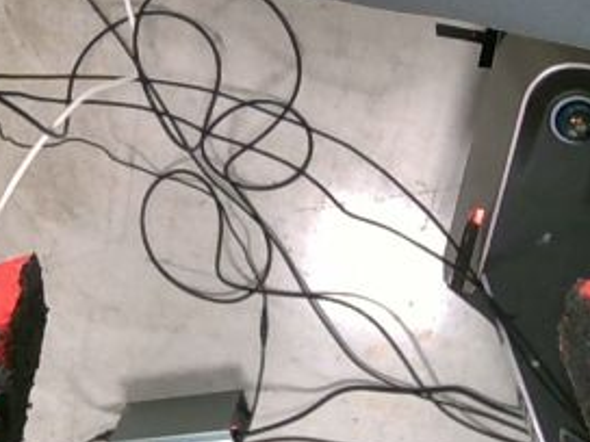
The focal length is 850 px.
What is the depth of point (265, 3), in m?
1.196
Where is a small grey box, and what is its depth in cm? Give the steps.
Pixel: (200, 425)
Edges: (112, 433), (248, 421)
Span in the image = √((248 - 112)² + (433 - 421)²) = 137 px
True span ≈ 22.9 cm
Depth = focal length · true span / span in the image = 850 · 22.9 / 137 = 142.1 cm
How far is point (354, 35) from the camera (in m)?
1.186
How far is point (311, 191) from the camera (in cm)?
126.7
